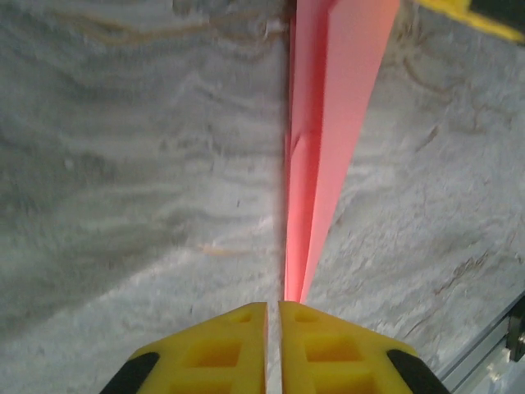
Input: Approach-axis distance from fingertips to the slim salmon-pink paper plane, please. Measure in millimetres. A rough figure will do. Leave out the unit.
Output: 78
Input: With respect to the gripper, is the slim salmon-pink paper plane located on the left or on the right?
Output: right
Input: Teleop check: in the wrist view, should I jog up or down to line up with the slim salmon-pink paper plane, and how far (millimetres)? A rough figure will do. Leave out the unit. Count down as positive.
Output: -75
